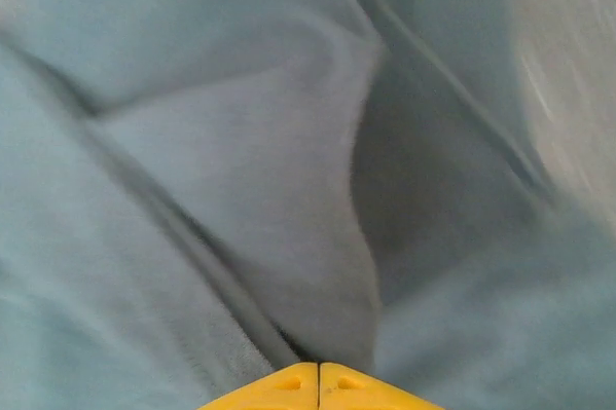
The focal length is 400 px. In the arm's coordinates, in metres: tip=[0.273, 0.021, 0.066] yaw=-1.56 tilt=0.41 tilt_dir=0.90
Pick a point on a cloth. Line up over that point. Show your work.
Cloth: at (245, 183)
Spot straight below the gripper: (369, 305)
Gap right in the image ≈ -0.046 m
Gap up in the image ≈ 0.041 m
Image right, in the arm's axes = (cos(yaw), sin(yaw)) = (cos(-1.56), sin(-1.56)) = (0.011, -1.000)
Image up, in the arm's axes = (-sin(yaw), cos(yaw)) = (1.000, 0.011)
Move = gap right · image right + gap up · image up = -0.046 · (0.011, -1.000) + 0.041 · (1.000, 0.011) = (0.040, 0.046) m
Goal = tip + move = (0.273, 0.021) + (0.040, 0.046) = (0.313, 0.067) m
Distance to move = √(0.040² + 0.046²) = 0.061 m
Lined up already (within 0.02 m)? 0.061 ≥ 0.02, so no
